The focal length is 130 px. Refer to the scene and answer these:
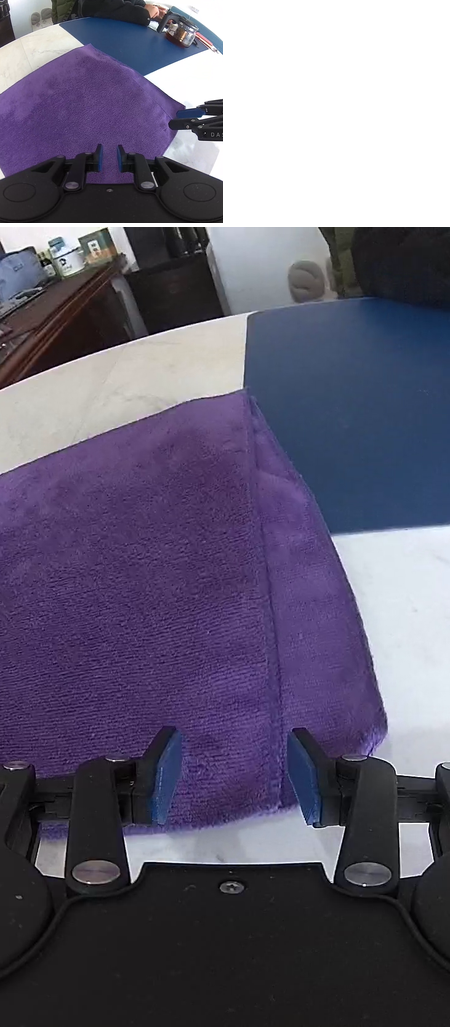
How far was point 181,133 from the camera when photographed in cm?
21.9

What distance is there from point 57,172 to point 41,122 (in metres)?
0.124

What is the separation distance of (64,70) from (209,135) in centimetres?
27.5

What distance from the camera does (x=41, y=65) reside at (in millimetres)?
239

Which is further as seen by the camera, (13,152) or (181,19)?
(181,19)

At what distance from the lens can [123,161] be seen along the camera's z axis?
0.101 meters

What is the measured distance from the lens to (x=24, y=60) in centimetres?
24.0

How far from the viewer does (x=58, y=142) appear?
0.164 meters

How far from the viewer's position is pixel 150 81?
0.272 meters

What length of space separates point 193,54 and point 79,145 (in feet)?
1.888

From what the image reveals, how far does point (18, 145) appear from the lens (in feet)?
0.481

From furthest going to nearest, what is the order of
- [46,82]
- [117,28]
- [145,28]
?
[145,28], [117,28], [46,82]

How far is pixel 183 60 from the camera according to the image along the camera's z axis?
37.8cm

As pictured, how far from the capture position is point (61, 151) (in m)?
0.159

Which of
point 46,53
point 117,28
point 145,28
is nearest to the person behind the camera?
point 46,53

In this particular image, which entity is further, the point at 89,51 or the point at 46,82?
the point at 89,51

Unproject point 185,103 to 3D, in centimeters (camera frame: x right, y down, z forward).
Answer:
(17.5, -2.0, 26.4)

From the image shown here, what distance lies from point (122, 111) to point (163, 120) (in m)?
0.080

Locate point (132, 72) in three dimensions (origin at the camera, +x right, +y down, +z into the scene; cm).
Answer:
(4.5, -8.5, 26.8)

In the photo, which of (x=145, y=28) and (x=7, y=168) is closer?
(x=7, y=168)

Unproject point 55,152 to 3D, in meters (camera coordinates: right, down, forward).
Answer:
(-0.077, 0.055, 0.157)

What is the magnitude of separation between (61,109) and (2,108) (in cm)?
12.2

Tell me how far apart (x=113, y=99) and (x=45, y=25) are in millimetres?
1854
